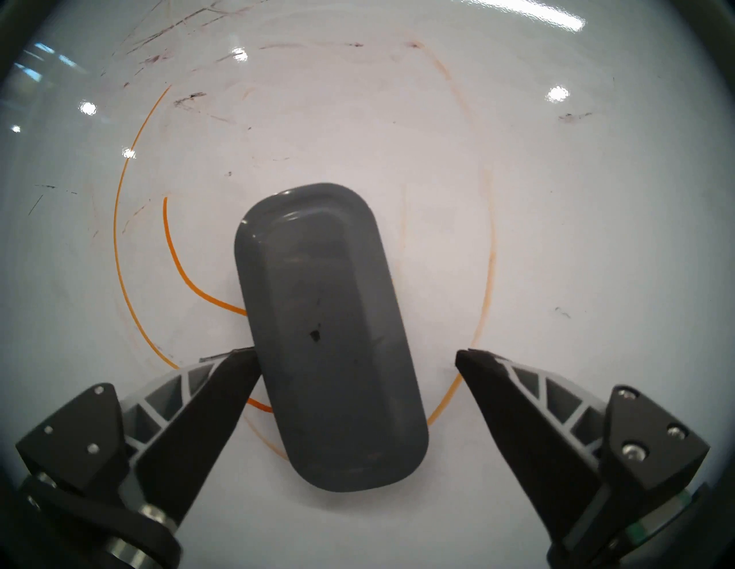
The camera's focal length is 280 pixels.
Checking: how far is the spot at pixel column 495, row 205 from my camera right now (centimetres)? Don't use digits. Twelve centimetres
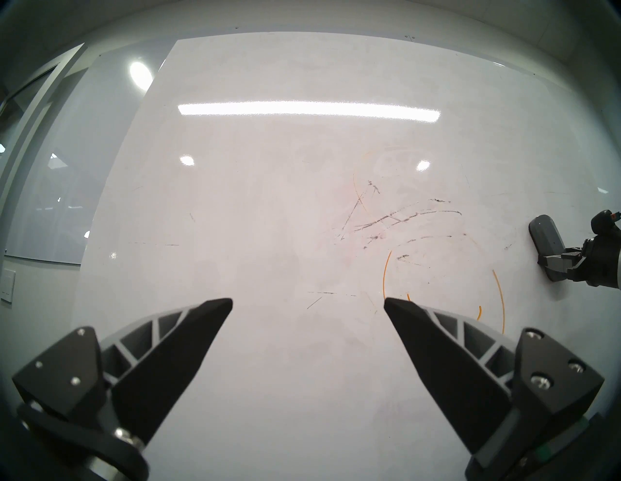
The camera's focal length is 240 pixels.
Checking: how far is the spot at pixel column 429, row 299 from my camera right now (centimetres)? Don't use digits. Thirty-four centimetres
